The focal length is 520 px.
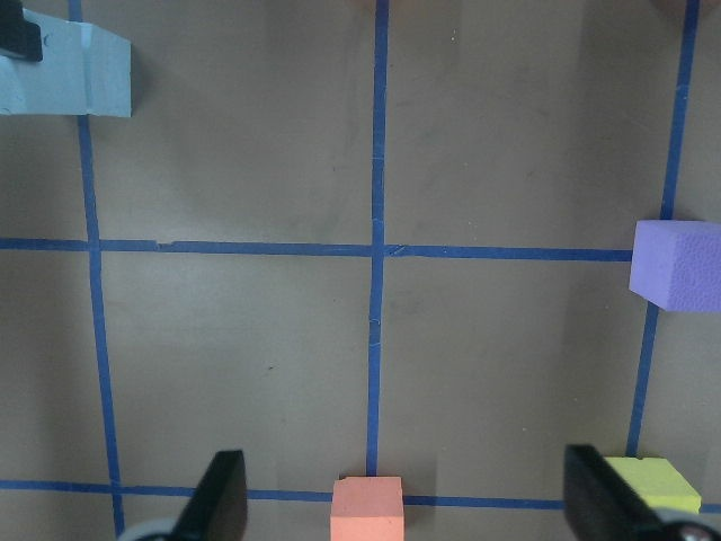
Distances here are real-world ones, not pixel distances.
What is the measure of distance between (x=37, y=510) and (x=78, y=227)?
11.38 inches

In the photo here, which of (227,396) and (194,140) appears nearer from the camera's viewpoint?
(194,140)

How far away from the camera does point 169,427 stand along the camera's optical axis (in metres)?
0.486

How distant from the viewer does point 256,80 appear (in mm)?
418

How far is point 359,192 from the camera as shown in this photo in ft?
1.424

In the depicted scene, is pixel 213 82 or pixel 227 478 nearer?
pixel 227 478

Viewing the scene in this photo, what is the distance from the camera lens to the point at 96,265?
1.495 feet

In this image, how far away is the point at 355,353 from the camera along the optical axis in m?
0.464

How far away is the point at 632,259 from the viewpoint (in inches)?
17.19

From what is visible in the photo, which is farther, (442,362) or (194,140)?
(442,362)

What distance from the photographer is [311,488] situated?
0.495 m

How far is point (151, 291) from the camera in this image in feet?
1.505

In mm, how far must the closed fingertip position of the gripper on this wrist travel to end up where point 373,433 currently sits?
333

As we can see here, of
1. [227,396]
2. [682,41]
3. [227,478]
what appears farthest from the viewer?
[227,396]

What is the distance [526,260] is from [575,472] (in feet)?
1.053

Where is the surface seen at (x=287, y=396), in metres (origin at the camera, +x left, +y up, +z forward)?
(0.068, -0.114, 0.475)

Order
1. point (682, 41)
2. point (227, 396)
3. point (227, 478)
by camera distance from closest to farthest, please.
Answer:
point (227, 478), point (682, 41), point (227, 396)

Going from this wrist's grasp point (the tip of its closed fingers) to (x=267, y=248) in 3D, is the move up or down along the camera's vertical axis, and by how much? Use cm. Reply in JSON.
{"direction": "up", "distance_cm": 7.6}

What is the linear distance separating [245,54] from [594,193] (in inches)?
11.90

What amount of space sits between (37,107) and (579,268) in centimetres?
41.3

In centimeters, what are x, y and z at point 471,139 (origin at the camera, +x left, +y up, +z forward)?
(-8.7, 10.6, 42.2)

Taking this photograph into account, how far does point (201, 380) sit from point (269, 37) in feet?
0.980

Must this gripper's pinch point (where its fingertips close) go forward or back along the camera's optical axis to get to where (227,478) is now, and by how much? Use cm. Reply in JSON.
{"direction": "back", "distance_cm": 3.1}

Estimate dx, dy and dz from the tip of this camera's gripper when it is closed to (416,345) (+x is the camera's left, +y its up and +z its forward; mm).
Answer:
(-35, -8, 301)

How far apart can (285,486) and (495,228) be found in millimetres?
307

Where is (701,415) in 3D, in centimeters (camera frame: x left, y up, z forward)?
(-30.2, -12.9, 46.6)

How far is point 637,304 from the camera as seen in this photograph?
17.57 inches
